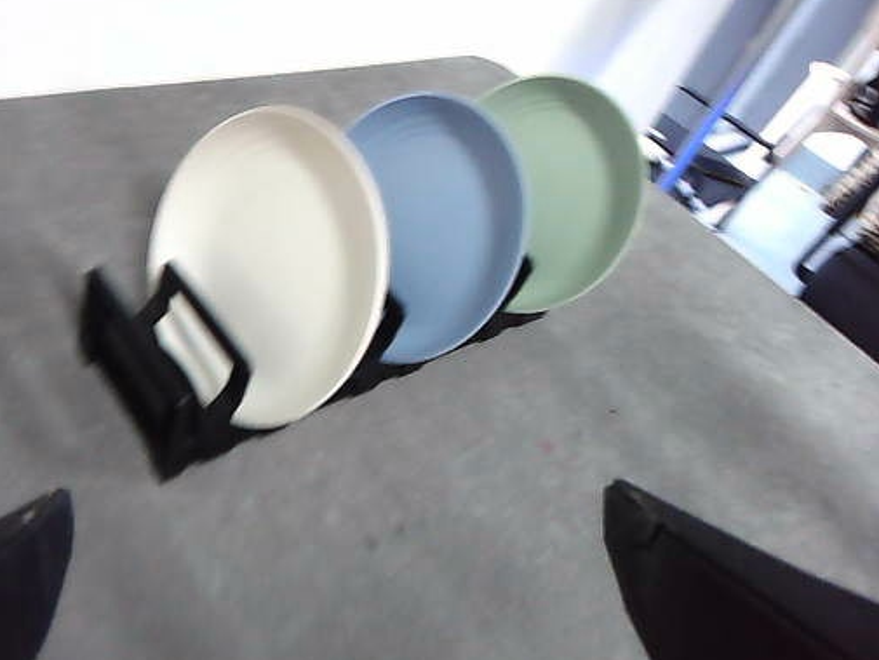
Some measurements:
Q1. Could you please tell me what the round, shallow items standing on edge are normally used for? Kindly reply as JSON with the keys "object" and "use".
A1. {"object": "plate", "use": "serving and eating food"}

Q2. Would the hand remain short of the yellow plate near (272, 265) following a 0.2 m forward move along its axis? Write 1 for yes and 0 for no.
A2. 1

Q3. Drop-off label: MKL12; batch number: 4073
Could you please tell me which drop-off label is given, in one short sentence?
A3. The drop-off label is MKL12.

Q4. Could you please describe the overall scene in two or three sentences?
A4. Three round plates, coloured cream, blue and green, stand in a row in a black rack on a grey surface. Dark gripper fingers are visible at the lower left and lower right. The background at the upper right is a blurred, cluttered area with a blue pole-like item.

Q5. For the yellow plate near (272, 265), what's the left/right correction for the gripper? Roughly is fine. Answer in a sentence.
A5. That's 0.05 m left.

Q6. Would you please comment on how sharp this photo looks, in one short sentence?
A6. The photo is somewhat blurry, especially in the background at the upper right.

